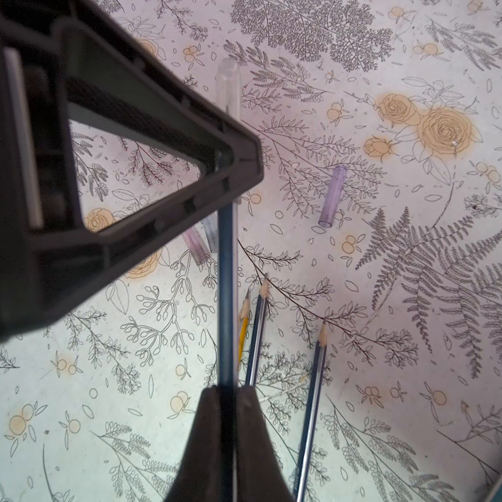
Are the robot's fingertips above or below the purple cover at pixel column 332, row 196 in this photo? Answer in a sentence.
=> The robot's fingertips appear below the purple cover at pixel column 332, row 196 in the photo.
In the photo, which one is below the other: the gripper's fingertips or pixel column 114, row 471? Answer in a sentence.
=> Pixel column 114, row 471 appears below the gripper's fingertips in the photo.
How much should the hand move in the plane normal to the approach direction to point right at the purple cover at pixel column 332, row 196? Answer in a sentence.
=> The gripper should go 7.8 centimeters to the right and 2.4 centimeters up.
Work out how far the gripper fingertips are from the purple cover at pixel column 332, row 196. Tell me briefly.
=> 16.6 centimeters.
